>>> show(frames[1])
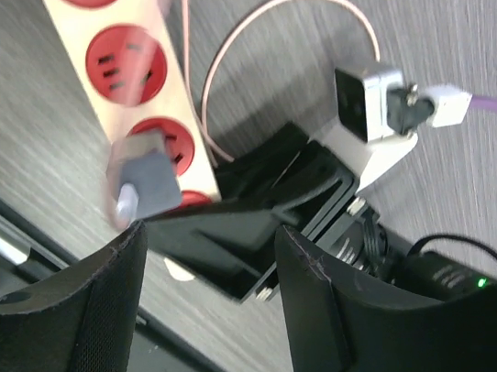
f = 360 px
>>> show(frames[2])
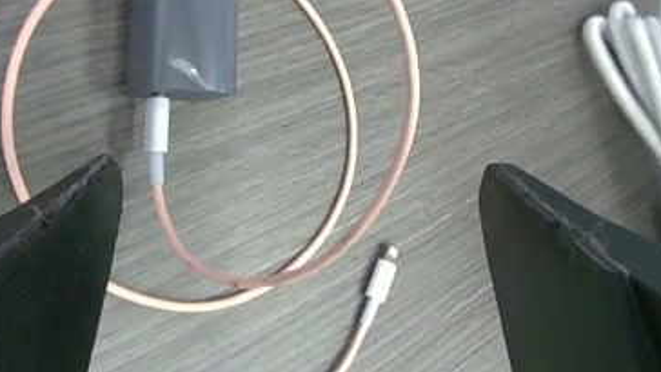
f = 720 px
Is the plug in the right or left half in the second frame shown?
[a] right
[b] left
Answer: [b] left
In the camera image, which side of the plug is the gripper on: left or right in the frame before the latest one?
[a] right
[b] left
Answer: [b] left
